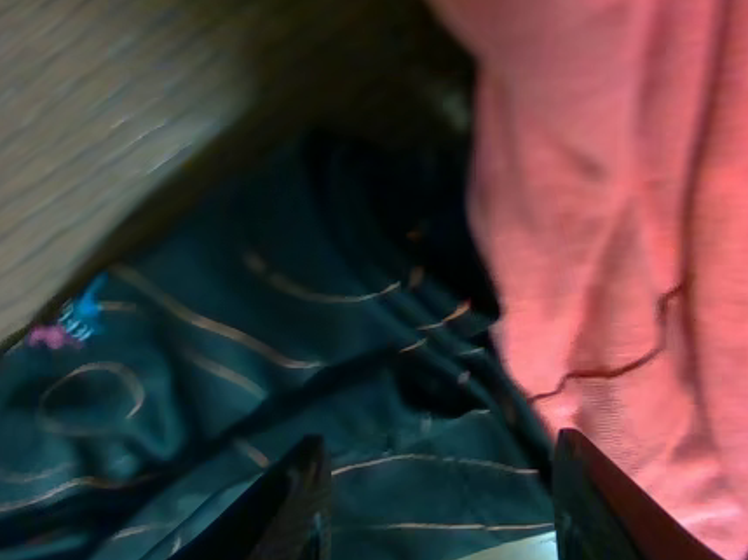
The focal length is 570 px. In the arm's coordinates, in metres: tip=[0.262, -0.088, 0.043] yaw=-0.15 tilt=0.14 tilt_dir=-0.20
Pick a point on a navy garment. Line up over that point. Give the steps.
Navy garment: pixel (286, 327)
Spot straight below the gripper: (414, 349)
Error right in the image ≈ -0.029 m
Error up in the image ≈ 0.005 m
Image right, in the arm's axes = (cos(yaw), sin(yaw)) = (cos(-0.15), sin(-0.15)) = (0.989, -0.149)
Image up, in the arm's axes = (-sin(yaw), cos(yaw)) = (0.149, 0.989)
Move = error right × image right + error up × image up = -0.029 × (0.989, -0.149) + 0.005 × (0.149, 0.989) = (-0.028, 0.009) m
New position = tip + move = (0.262, -0.088) + (-0.028, 0.009) = (0.234, -0.079) m
Distance to move = √((-0.028)² + 0.009²) = 0.029 m
Lined up before moving (within 0.02 m)? 0.029 ≥ 0.02, so no
